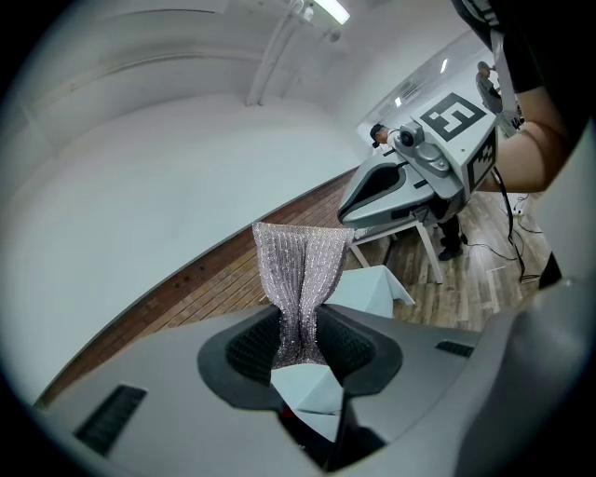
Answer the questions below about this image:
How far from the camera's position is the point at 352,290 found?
794 mm

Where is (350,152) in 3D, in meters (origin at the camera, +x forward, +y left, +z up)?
(2.358, -1.009, 1.596)

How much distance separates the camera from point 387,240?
2.387 metres

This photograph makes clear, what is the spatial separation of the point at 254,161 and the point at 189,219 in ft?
2.394

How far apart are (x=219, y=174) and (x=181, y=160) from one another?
1.045 feet

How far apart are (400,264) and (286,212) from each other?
1.845 m

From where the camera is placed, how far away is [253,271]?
3.268 ft

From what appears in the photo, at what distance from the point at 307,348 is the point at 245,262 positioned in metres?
0.983

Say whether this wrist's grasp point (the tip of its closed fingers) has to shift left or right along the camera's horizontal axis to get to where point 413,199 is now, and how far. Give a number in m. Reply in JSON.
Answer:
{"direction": "right", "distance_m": 0.111}

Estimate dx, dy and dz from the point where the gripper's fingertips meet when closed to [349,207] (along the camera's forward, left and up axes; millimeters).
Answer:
(56, -56, 89)

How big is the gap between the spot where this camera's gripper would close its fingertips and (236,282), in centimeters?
94.9

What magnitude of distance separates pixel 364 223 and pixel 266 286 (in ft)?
0.409

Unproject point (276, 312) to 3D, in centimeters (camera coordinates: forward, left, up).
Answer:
(8.8, 1.5, -5.2)

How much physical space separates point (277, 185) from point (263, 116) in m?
1.056

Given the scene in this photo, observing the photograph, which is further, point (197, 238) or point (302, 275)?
point (197, 238)

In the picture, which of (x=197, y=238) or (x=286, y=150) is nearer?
(x=197, y=238)

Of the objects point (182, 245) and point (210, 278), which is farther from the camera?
point (210, 278)

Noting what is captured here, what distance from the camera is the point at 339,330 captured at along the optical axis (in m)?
0.071

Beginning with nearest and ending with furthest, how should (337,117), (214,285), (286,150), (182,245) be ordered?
(182,245) < (214,285) < (286,150) < (337,117)

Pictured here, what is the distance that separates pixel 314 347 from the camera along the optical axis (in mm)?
92

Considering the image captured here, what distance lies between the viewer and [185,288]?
2.384 ft

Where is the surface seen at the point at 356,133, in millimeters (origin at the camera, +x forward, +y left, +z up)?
(2755, -1384, 2421)

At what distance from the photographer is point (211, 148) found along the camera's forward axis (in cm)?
93.8

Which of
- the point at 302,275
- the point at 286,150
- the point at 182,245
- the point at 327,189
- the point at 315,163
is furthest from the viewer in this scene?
the point at 327,189

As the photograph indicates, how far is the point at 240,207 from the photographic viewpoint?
94.6 cm

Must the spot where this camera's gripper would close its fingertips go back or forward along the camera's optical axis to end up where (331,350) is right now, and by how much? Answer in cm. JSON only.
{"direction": "back", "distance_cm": 3.1}

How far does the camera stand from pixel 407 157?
125 mm
